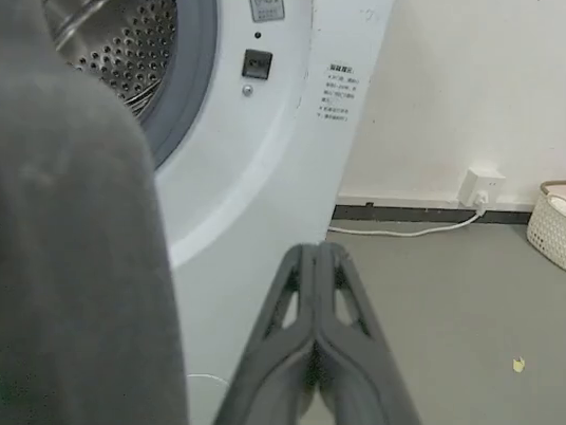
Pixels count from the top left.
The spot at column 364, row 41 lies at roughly 404mm from the camera.
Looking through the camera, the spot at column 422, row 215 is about 1256mm away.
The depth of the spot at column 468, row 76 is 1083mm.
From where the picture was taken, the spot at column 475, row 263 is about 1160mm away.
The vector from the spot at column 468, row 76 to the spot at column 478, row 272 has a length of 432mm.
